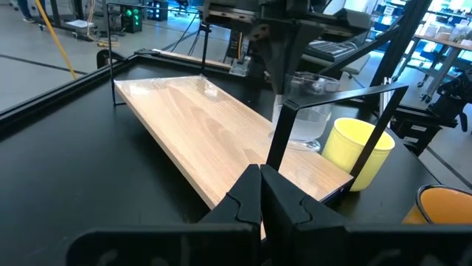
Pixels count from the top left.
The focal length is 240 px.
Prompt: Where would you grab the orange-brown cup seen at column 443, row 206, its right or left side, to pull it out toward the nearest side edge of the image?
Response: Right.

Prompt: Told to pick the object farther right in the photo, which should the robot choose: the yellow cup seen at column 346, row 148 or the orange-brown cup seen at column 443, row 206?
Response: The orange-brown cup.

